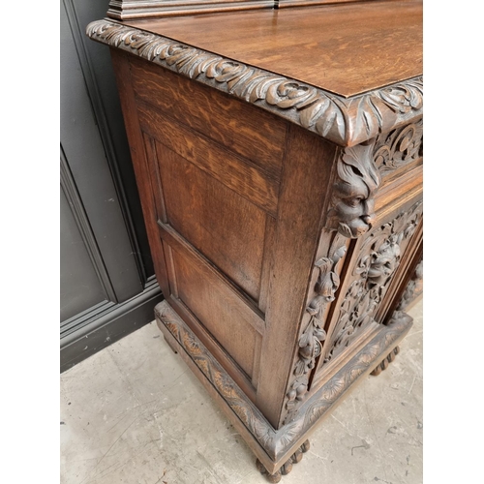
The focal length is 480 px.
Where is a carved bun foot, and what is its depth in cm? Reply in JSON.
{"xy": [385, 362], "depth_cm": 114.5}
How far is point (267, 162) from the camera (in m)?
0.555
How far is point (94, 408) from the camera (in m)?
1.068
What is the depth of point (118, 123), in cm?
90.0
